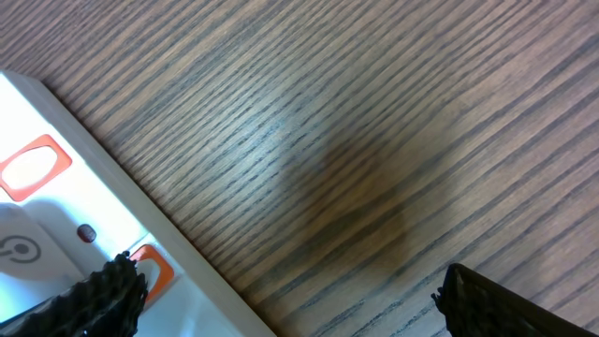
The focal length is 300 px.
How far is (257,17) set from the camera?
0.398 feet

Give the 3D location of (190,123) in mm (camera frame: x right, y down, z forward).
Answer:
(-43, -18, 124)

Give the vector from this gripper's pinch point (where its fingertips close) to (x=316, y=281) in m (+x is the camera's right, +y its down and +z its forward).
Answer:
(0.008, 0.011, 0.026)

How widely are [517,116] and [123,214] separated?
0.15 meters

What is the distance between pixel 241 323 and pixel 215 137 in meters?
0.07

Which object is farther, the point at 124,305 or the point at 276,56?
the point at 276,56

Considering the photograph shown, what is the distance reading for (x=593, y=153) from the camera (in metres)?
0.11

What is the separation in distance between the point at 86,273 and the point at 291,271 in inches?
2.78

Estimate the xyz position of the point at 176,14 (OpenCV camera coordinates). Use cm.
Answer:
(-4.9, -6.3, 12.4)

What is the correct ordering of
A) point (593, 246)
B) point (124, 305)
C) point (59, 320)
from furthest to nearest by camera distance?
point (593, 246) → point (124, 305) → point (59, 320)

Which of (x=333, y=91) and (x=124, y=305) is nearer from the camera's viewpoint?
(x=124, y=305)

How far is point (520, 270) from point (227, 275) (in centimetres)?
11.5

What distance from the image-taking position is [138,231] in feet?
0.35

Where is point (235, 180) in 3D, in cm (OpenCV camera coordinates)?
(-2.5, 0.5, 12.3)

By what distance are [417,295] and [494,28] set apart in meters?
0.11

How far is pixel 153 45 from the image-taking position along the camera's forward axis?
0.12m

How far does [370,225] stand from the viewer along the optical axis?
11.9cm

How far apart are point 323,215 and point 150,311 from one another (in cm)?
6.9

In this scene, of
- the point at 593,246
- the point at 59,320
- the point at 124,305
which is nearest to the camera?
the point at 59,320

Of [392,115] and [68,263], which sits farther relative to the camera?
[392,115]

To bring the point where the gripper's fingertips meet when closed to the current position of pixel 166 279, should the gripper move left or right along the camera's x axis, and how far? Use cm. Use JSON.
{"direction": "left", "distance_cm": 4.5}

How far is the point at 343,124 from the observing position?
0.12m

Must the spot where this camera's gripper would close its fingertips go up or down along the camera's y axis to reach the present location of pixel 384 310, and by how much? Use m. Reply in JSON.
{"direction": "down", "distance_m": 0.022}

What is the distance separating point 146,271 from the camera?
103mm

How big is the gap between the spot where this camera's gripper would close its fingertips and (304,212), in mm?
31

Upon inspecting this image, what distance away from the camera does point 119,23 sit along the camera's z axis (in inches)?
4.94

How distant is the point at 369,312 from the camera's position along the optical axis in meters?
0.12
